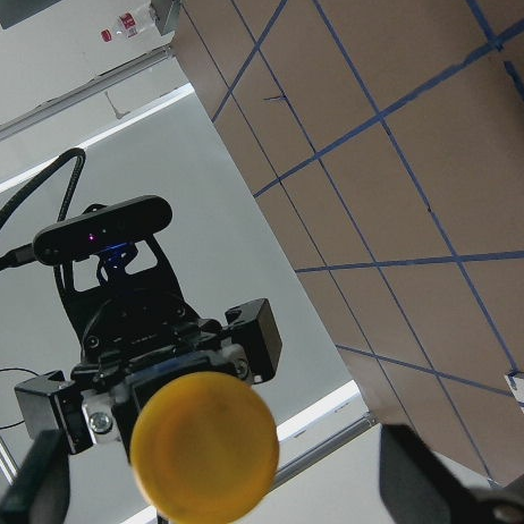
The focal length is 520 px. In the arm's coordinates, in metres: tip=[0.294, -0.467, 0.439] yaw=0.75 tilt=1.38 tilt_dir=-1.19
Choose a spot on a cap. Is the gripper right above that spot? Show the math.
Cap: pixel (204, 445)
Spot straight below the gripper: right of the picture
Gap right in the picture ≈ -0.002 m
Gap up in the picture ≈ -0.009 m
Picture right, in the arm's axes = (cos(yaw), sin(yaw)) = (cos(0.75), sin(0.75)) = (0.732, 0.682)
Picture up, in the arm's axes = (-sin(yaw), cos(yaw)) = (-0.682, 0.732)
Move = gap right × picture right + gap up × picture up = -0.002 × (0.732, 0.682) + (-0.009) × (-0.682, 0.732) = (0.005, -0.008) m
Target = tip + move = (0.294, -0.467) + (0.005, -0.008) = (0.299, -0.475) m
Length of the move = √(0.005² + (-0.008)²) = 0.009 m
Lined up (within 0.02 m)? 0.009 < 0.02, so yes
